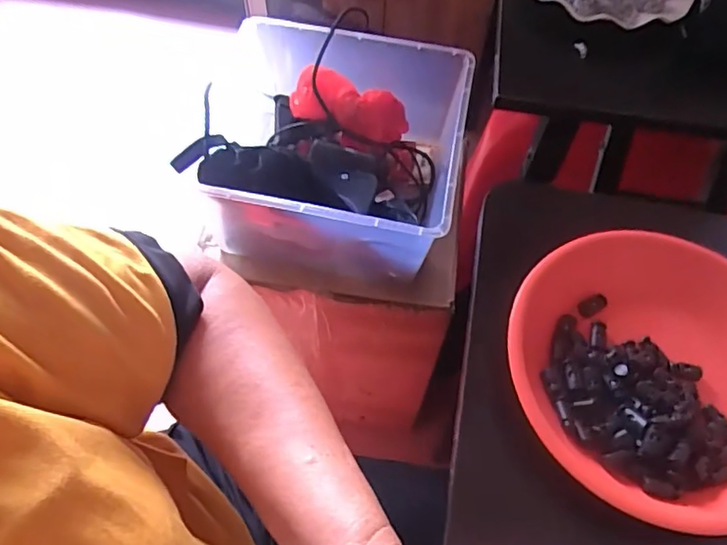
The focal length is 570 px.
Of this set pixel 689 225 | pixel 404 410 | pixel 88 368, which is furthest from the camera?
pixel 404 410

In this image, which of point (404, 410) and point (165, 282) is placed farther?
point (404, 410)

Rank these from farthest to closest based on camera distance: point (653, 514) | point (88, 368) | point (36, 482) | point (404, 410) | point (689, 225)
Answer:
point (404, 410) > point (689, 225) > point (653, 514) > point (88, 368) > point (36, 482)

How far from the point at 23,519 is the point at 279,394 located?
0.134 metres

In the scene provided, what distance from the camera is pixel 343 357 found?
0.821 m

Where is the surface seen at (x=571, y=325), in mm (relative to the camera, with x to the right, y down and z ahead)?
(141, 36, 380)

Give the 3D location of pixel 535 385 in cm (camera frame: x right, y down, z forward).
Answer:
(10.7, 7.0, 34.9)

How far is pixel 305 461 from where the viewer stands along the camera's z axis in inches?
11.14

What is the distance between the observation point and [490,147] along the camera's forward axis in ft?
2.994

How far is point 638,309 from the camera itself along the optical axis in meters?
0.397

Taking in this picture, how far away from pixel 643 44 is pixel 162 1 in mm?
1526

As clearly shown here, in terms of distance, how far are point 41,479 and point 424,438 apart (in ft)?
2.776

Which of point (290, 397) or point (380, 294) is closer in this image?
point (290, 397)

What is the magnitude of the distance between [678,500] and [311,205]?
40.2cm

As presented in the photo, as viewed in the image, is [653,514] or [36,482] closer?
[36,482]

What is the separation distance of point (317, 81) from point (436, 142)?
0.621 ft

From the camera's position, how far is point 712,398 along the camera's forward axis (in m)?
0.358

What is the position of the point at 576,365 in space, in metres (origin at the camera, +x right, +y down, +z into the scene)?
(0.136, 0.059, 0.356)

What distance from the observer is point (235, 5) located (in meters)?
1.747

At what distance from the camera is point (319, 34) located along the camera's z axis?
0.756 metres

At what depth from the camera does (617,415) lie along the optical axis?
1.111ft

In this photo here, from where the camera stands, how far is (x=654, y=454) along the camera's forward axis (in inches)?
12.56

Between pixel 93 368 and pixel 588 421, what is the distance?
0.276 metres
